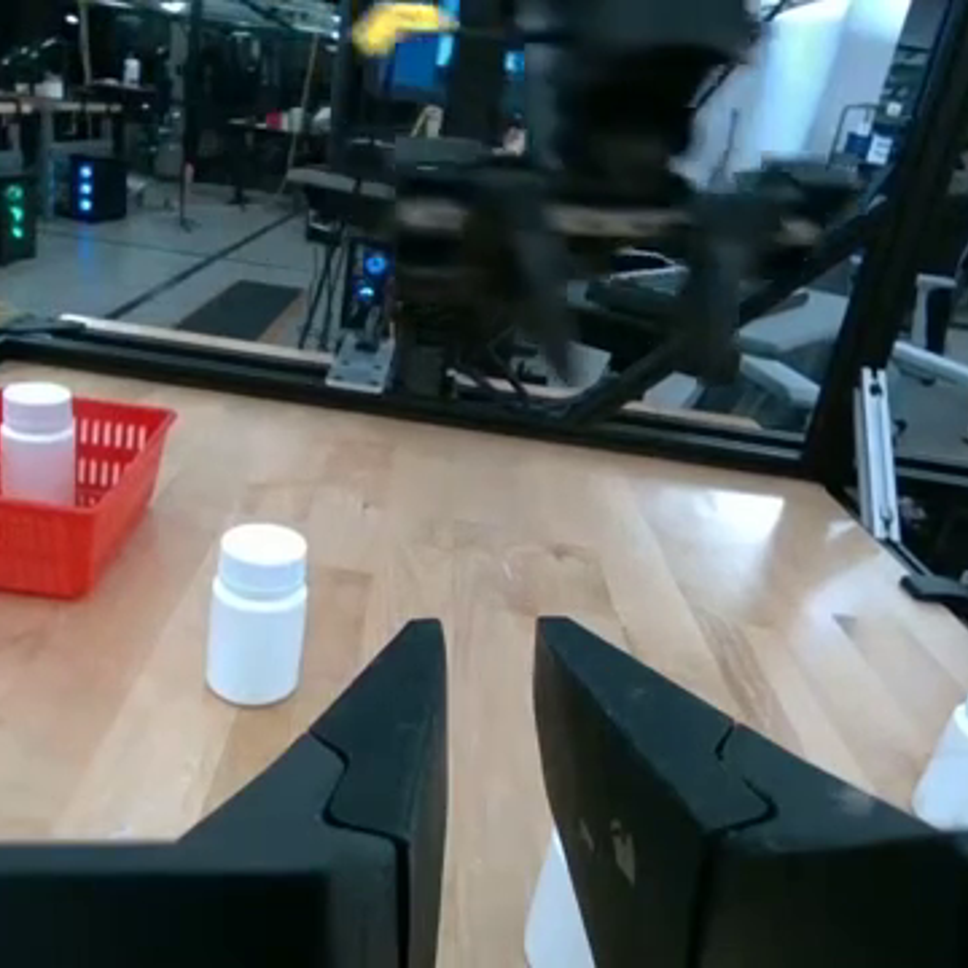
narrower than 20mm, the bottle at (254, 646)? Yes or no?

no

Depth reading at the bottle at (254, 646)? Report lengths in millimetres. A rough figure will do.

361mm.

Length of the bottle at (254, 646) (longest side)? Report lengths in millimetres. A rough figure will do.

Roughly 77mm.

